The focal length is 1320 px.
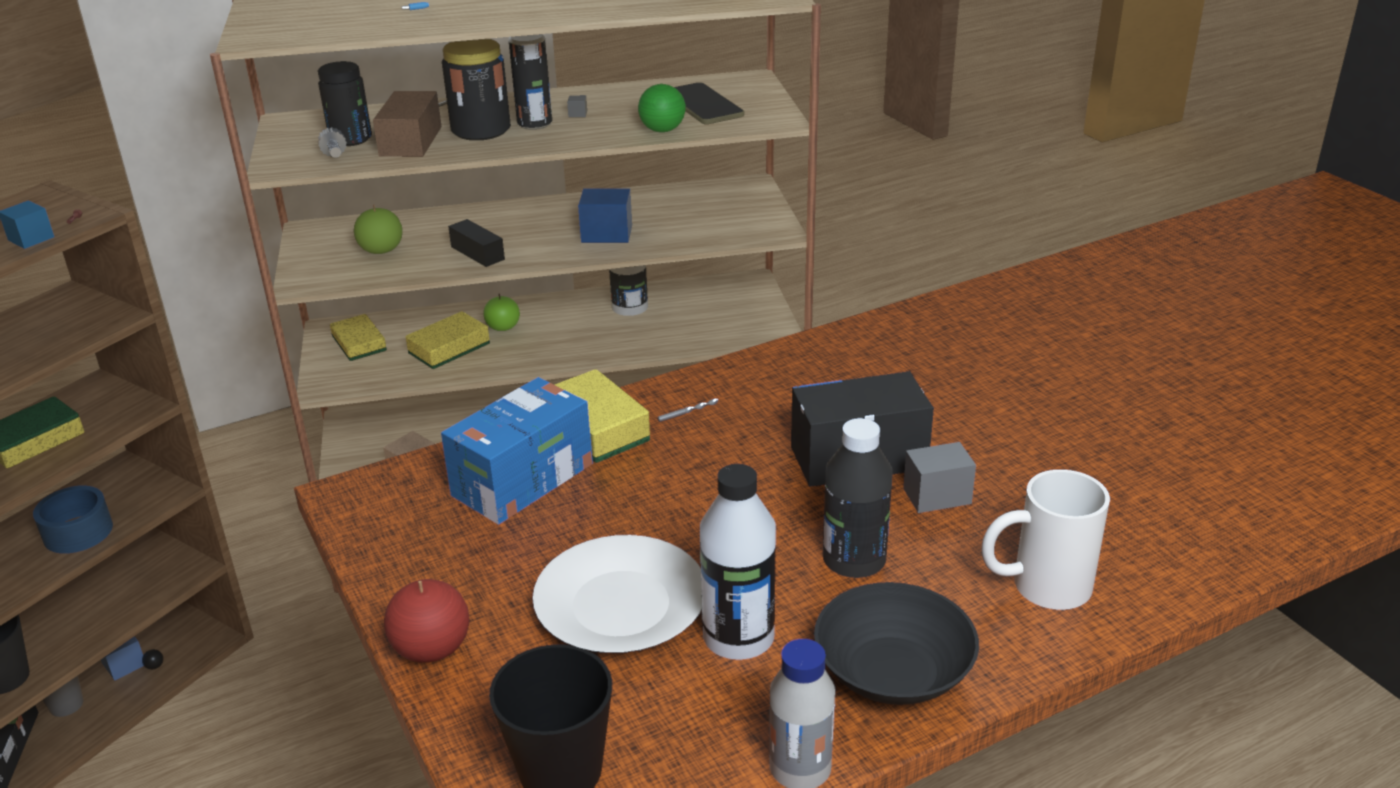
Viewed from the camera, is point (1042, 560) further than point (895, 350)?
No

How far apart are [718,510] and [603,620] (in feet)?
0.544

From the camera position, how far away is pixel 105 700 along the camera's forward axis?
2000 millimetres

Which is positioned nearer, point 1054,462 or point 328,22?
point 1054,462

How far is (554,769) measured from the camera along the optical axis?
91.3 centimetres

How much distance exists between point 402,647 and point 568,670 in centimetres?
15.5

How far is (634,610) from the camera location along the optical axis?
1.103 m

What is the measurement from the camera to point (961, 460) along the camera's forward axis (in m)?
1.201

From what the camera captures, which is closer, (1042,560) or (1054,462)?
(1042,560)

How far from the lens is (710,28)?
4.667 m

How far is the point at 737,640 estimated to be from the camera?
104.7 centimetres

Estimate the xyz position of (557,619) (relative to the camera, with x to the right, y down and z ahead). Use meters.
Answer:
(-0.117, 0.185, 1.083)

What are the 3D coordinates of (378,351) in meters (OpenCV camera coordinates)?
(-0.520, -0.069, 2.132)

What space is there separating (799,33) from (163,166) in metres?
2.744

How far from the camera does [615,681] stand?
104.1 centimetres

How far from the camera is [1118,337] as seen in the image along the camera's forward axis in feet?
4.793

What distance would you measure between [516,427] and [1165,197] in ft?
8.736
